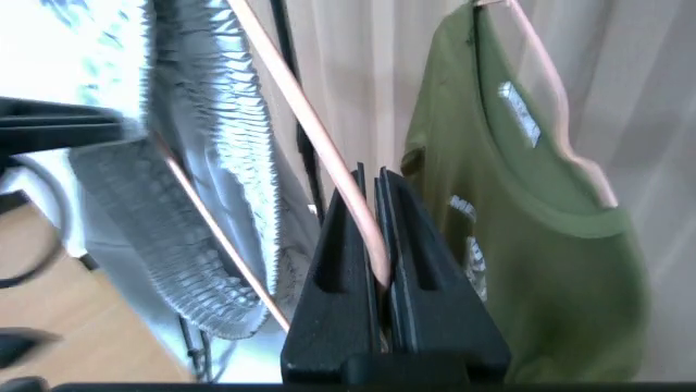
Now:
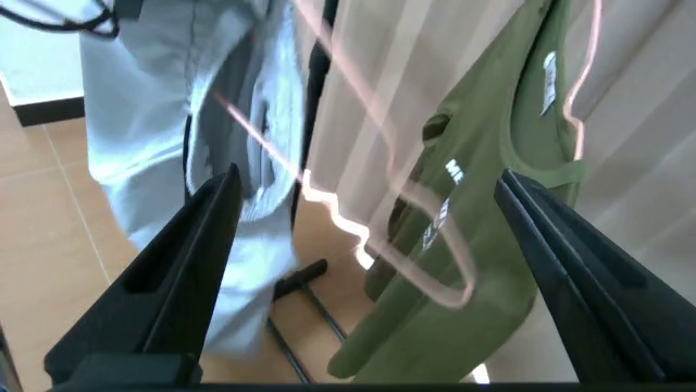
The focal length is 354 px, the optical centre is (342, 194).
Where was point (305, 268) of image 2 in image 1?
hidden
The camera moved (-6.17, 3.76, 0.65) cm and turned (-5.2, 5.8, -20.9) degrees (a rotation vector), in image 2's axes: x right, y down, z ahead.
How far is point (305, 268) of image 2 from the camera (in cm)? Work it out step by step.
Match in image 1: hidden, so can't triangulate
Depth ≈ 120.5 cm
